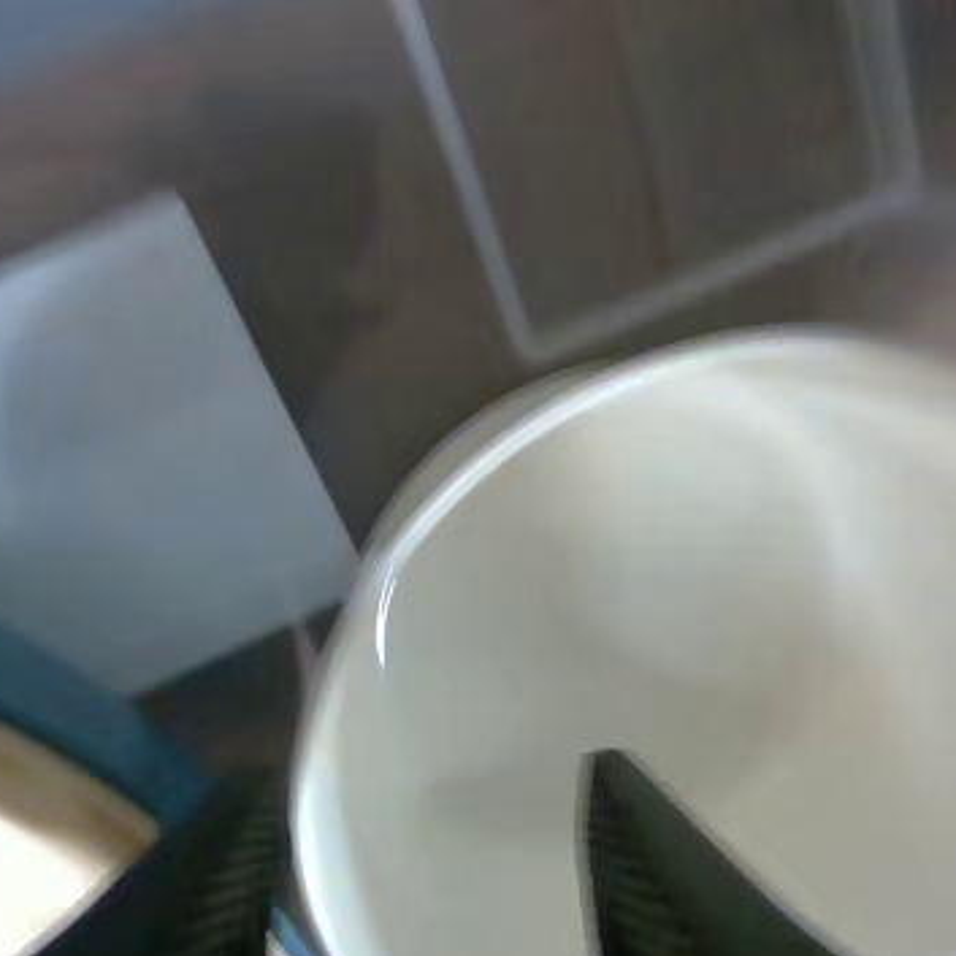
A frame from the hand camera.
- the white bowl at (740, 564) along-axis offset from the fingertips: 7 cm
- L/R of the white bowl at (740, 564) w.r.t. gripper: Right
